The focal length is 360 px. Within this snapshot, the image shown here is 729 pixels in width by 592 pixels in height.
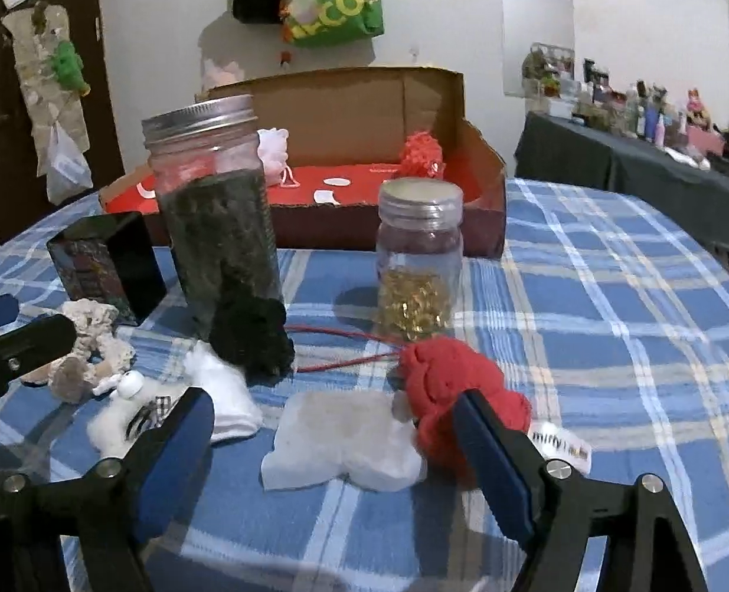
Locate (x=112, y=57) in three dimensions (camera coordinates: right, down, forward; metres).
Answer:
(-1.171, -1.160, 1.145)

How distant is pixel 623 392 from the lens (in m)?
0.15

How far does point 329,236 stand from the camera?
265 millimetres

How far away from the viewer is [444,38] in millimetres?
1059

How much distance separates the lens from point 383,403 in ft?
0.50

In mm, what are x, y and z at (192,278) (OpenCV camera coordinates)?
(-86, -9, 169)

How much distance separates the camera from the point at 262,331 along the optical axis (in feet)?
0.52

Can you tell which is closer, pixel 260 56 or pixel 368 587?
pixel 368 587

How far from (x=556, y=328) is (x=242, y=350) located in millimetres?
172

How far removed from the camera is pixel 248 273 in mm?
176

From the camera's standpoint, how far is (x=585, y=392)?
0.15m

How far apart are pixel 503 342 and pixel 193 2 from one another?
1.68 m

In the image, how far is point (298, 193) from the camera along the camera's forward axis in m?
0.39

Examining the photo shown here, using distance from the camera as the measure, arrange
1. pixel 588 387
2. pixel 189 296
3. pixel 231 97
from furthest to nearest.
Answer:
pixel 189 296
pixel 588 387
pixel 231 97

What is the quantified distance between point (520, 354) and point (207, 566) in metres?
0.17

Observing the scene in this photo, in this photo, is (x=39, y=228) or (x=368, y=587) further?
(x=39, y=228)

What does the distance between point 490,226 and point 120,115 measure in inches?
73.28

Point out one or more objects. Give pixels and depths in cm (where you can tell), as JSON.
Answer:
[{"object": "blue plaid tablecloth", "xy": [630, 298], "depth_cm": 21.5}, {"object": "small white plush", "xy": [122, 410], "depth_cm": 13.5}, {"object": "black fluffy ball", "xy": [252, 339], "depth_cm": 15.5}, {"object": "red mesh pouf", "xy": [420, 154]}, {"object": "red knitted ball", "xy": [458, 387]}]
